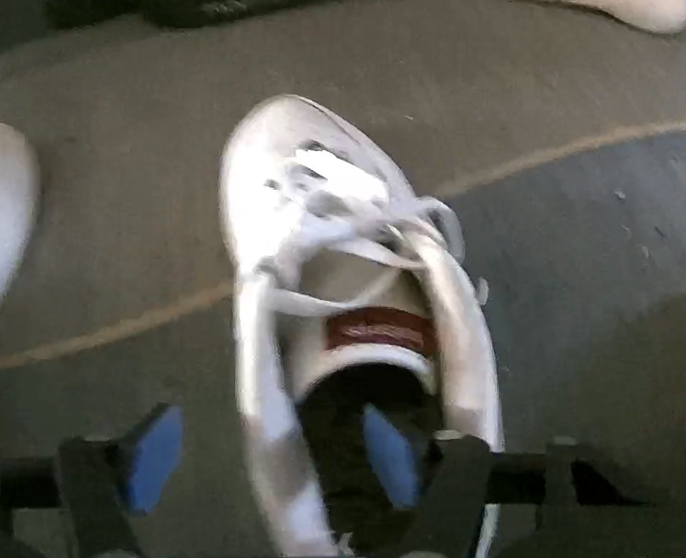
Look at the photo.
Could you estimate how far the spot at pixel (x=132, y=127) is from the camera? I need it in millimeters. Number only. 341
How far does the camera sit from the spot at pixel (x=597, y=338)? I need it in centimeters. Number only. 26.3
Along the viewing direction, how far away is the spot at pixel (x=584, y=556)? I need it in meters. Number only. 0.056
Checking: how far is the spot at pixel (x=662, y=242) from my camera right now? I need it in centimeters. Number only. 29.2
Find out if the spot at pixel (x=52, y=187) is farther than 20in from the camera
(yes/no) No
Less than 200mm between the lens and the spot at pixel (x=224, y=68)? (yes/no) No
